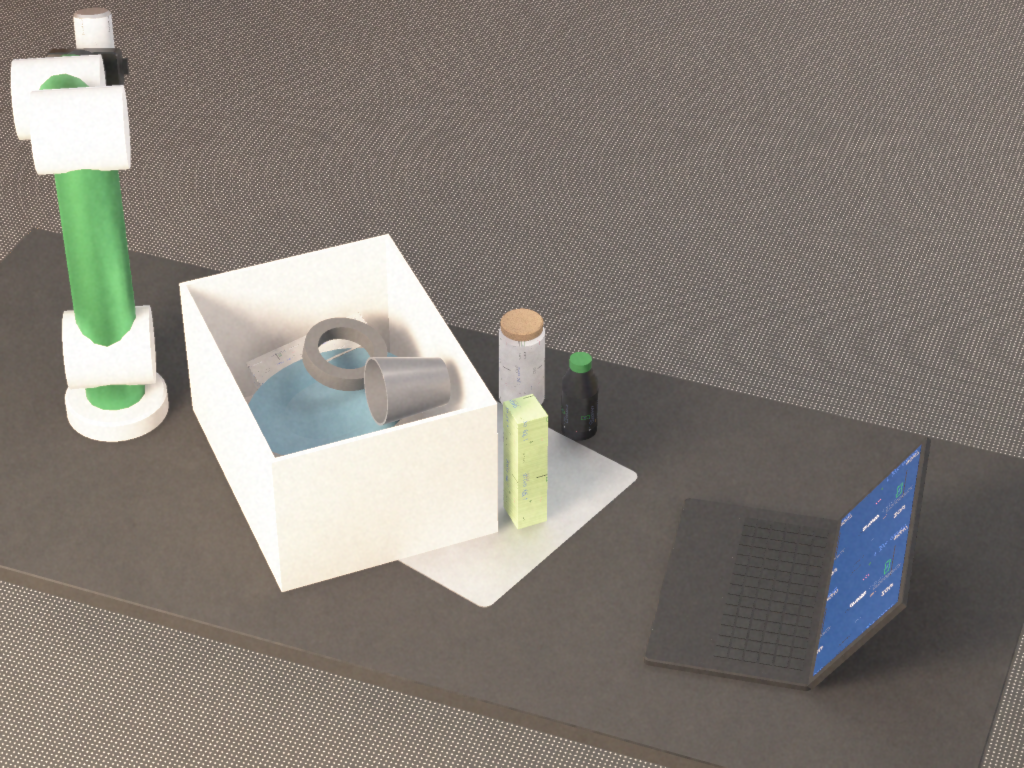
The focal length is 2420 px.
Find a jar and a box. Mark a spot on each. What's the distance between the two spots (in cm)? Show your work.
Jar: at (521, 355), depth: about 332.8 cm
Box: at (525, 461), depth: about 313.9 cm
Gap in the image plane: about 14.0 cm
Depth gap = 332.8 - 313.9 = 18.9 cm
Distance = sqrt(gap in the image plane^2 + depth gap^2) = sqrt(14.0^2 + 18.9^2) = 23.5 cm
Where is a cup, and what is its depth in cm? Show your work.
Position in the image: (405, 386)
Edge pixels: (407, 357), (407, 416)
Size in pixels = 416 - 357 = 59 px
True size: about 7.6 cm
Distance = focal length * true size / size in pixels = 2420 * 7.6 / 59 = 311.7 cm
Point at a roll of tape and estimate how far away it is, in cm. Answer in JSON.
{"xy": [344, 332], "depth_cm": 327.3}
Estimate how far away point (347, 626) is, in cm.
307.2
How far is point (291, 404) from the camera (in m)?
3.249
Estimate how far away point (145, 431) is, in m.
3.357
